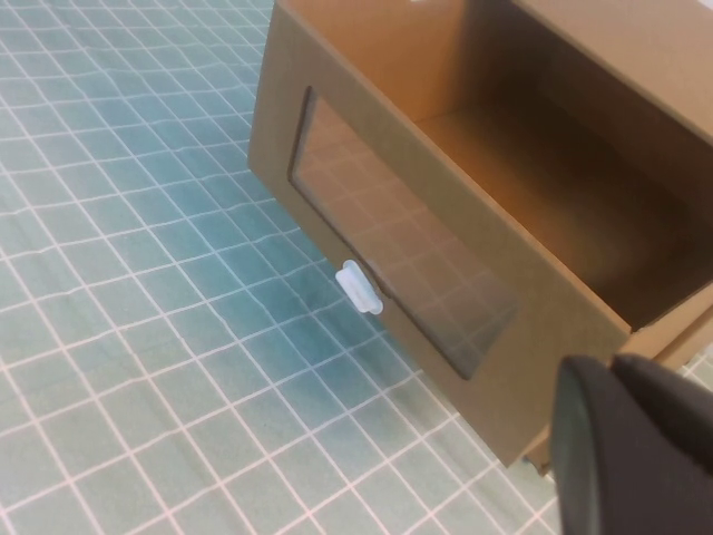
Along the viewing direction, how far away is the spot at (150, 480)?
~16.8 in
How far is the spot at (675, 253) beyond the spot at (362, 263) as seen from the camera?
~2.9 in
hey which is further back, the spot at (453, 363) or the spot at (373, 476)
The spot at (373, 476)
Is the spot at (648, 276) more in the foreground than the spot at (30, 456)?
Nope
